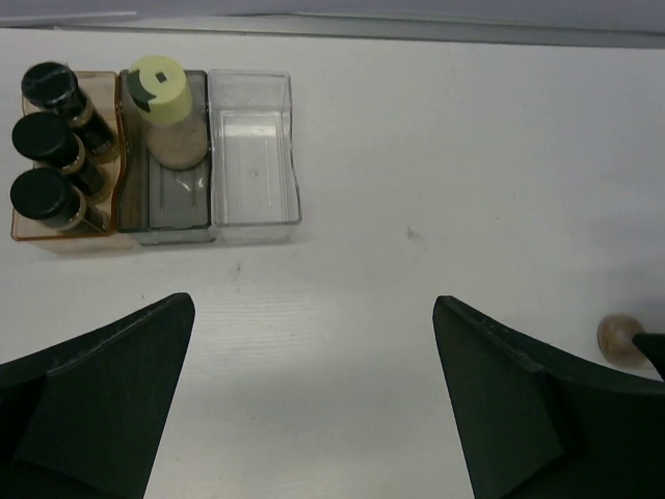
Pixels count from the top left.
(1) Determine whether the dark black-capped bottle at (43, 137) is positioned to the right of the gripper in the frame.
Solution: no
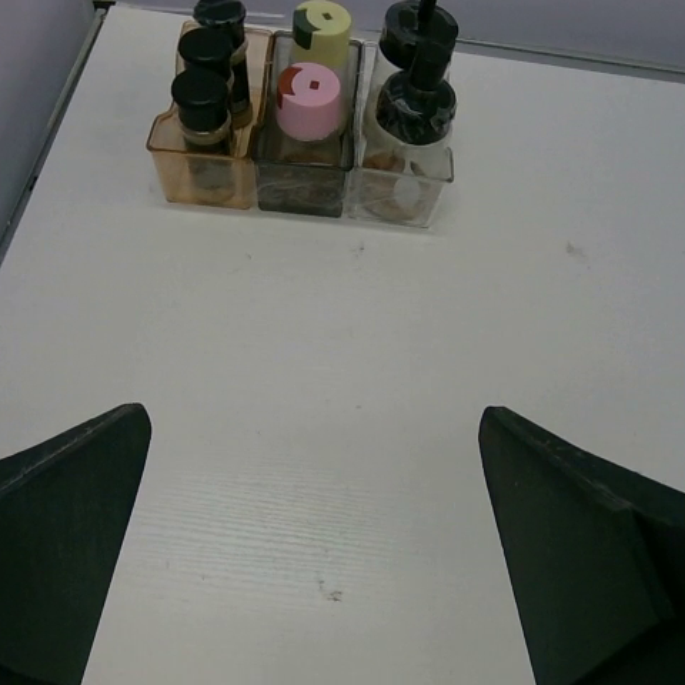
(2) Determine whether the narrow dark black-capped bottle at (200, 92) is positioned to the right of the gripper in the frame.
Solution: no
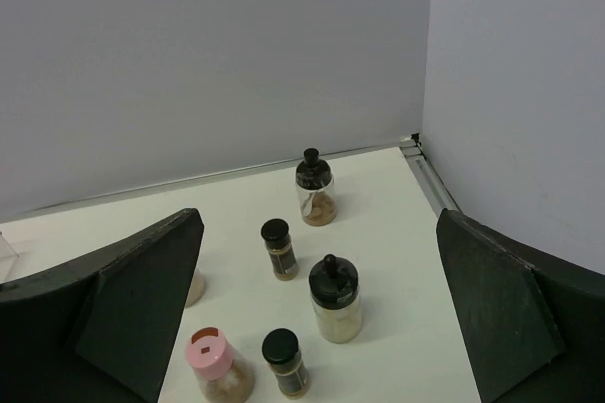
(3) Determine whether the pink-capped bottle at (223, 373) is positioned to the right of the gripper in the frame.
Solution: no
